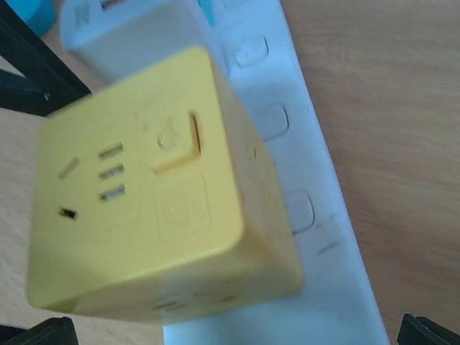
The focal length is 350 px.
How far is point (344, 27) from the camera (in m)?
0.185
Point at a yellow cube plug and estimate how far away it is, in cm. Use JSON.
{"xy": [161, 225], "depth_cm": 7.7}
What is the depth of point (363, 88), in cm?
16.9
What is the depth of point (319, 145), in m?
0.136
